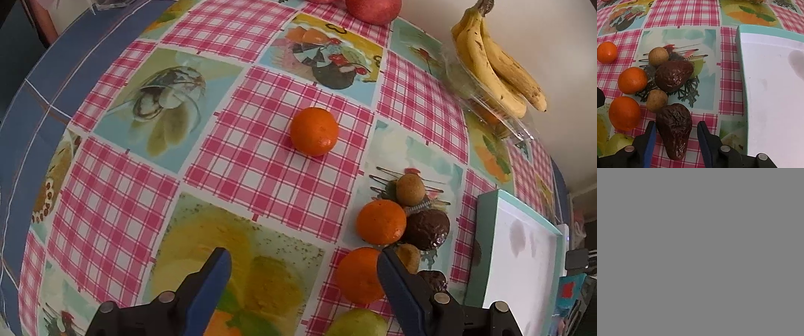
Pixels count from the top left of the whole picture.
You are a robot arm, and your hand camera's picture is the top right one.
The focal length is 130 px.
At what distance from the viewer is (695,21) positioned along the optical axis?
0.184m

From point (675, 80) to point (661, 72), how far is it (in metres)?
0.017

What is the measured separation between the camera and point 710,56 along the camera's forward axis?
163 millimetres

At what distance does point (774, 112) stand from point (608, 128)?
205mm

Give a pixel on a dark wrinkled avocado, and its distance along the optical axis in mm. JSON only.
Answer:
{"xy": [674, 129], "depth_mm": 98}

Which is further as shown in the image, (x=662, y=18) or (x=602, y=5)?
(x=602, y=5)

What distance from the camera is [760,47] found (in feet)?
0.520

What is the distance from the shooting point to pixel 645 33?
18.2cm

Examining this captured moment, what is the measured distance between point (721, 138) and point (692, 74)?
8.1 centimetres

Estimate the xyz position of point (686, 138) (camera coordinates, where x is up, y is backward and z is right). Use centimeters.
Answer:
(-4.8, -10.7, -1.1)

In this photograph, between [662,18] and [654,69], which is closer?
[654,69]

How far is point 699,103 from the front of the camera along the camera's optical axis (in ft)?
0.461

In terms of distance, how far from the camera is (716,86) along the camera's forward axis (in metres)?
0.149

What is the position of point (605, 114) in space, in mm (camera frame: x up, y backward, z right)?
(-40, -135, -126)

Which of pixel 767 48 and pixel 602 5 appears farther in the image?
pixel 602 5

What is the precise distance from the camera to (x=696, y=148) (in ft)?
0.403

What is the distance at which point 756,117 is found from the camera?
129 mm

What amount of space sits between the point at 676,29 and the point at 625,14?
0.458 feet
